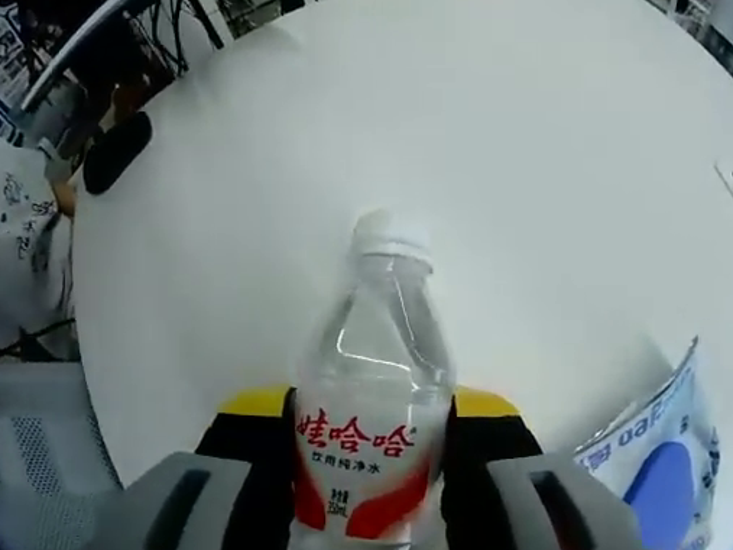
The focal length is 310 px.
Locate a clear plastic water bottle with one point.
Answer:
(375, 381)

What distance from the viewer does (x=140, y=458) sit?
13.3cm

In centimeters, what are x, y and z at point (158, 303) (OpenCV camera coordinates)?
(-13.4, 2.0, 16.3)

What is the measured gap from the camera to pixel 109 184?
210mm

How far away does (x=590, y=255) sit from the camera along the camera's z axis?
5.23 inches

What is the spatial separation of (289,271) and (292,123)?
109 mm

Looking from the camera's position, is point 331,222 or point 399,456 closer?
point 399,456

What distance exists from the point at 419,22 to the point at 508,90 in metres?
0.127

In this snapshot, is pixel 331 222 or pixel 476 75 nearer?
pixel 331 222

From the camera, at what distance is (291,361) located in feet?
0.464

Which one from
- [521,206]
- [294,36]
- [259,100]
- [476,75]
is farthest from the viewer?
[294,36]

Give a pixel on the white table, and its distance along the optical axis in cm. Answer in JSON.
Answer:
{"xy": [526, 149], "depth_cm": 15.7}

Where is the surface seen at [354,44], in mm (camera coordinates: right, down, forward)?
(-10, -202, 213)

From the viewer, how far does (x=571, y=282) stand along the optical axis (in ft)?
0.430

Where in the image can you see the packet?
(657,460)

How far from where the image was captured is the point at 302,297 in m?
0.150

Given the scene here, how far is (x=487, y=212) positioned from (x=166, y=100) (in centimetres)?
33.5

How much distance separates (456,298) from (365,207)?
2.64 inches

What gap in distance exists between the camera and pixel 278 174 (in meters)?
0.176

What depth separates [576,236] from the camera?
13.7 cm
